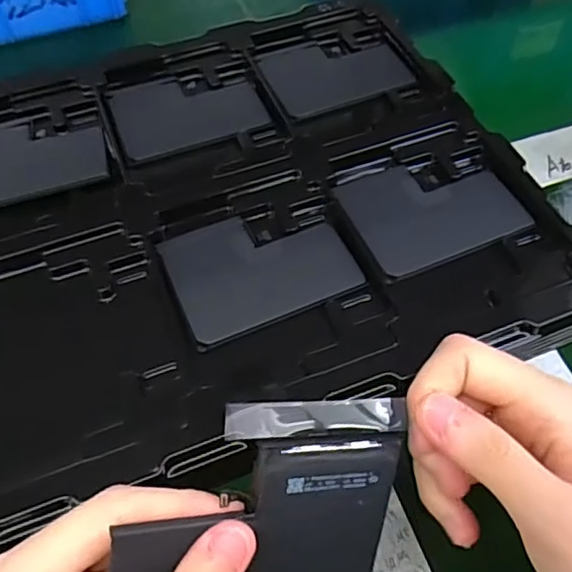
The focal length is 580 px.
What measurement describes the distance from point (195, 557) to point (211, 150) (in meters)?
0.24

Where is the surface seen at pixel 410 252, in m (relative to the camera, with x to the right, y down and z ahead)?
(0.065, -0.017, 0.301)

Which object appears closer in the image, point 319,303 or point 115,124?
point 319,303

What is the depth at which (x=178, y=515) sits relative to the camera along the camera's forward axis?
0.18m

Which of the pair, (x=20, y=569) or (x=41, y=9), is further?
(x=41, y=9)

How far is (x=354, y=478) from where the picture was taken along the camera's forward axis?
0.625ft

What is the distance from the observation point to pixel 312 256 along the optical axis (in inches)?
11.91

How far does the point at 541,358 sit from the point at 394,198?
114 millimetres

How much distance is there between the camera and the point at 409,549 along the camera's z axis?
0.25m

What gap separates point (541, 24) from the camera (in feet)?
1.95

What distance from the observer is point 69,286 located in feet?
0.98

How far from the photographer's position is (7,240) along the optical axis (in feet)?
1.02

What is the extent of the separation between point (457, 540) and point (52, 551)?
0.447 ft

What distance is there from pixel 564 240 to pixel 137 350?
0.22m

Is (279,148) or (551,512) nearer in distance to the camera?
(551,512)

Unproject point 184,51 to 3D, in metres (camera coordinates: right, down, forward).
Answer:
(-0.070, -0.161, 0.400)

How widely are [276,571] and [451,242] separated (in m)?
0.18

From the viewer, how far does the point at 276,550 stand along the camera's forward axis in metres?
0.19

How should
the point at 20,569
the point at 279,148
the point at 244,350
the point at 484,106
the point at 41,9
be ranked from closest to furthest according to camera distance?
the point at 20,569, the point at 244,350, the point at 279,148, the point at 41,9, the point at 484,106

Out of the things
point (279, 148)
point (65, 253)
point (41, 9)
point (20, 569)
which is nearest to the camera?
point (20, 569)

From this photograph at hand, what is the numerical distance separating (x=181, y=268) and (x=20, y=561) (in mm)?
159

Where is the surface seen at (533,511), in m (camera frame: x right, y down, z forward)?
(0.075, 0.068, 0.175)

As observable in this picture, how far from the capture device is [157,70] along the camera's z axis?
39.1 centimetres
